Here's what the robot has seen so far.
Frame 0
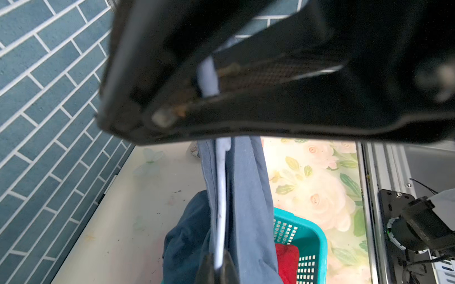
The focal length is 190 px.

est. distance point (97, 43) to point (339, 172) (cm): 74
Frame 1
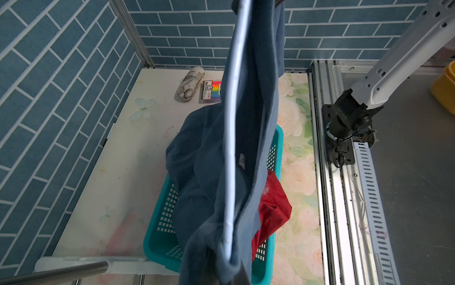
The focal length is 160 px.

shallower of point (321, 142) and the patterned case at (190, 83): point (321, 142)
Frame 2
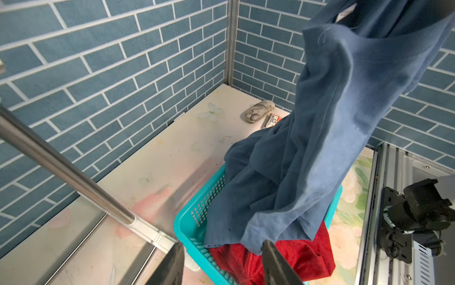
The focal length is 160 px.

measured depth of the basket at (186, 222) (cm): 35
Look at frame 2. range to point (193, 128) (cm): 63
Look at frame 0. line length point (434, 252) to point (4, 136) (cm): 85
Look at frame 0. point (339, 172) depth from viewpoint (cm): 54
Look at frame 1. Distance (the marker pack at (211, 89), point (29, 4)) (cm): 47
